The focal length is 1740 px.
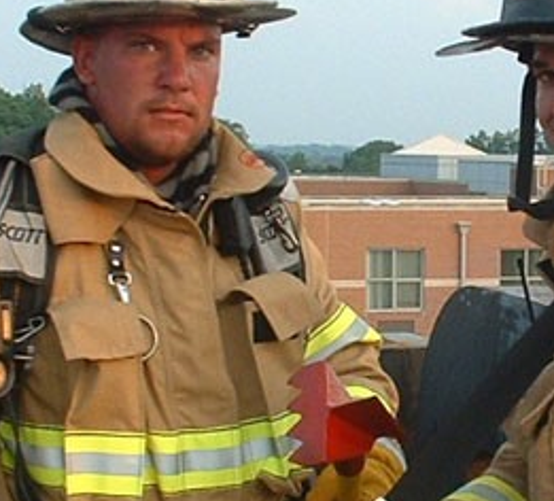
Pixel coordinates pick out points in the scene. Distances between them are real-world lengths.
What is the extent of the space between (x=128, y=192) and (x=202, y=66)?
0.33m

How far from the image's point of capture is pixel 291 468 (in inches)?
126

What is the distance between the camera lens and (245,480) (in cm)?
317

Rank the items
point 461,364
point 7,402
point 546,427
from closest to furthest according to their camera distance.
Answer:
1. point 546,427
2. point 7,402
3. point 461,364

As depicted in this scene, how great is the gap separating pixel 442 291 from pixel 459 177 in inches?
694

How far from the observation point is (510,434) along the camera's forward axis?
2935 millimetres

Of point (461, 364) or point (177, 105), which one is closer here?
point (177, 105)

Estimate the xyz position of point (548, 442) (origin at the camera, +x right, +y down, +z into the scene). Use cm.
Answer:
(41, 29, 261)

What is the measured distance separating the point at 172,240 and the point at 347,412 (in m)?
0.54

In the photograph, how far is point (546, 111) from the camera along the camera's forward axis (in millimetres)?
2786

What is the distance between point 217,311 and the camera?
321 cm

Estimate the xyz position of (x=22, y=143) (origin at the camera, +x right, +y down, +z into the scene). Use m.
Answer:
(-0.46, -0.19, 3.19)

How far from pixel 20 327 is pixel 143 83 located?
51 cm

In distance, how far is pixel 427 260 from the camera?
142ft

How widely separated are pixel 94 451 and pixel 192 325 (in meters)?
0.31

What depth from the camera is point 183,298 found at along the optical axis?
125 inches

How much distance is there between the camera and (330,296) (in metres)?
3.45

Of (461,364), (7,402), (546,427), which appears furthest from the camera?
(461,364)

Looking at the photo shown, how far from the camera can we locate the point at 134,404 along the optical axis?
3047mm

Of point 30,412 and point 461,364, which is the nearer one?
point 30,412

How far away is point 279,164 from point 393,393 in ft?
1.71

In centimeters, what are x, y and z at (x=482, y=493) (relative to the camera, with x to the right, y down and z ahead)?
(36, 42, 301)
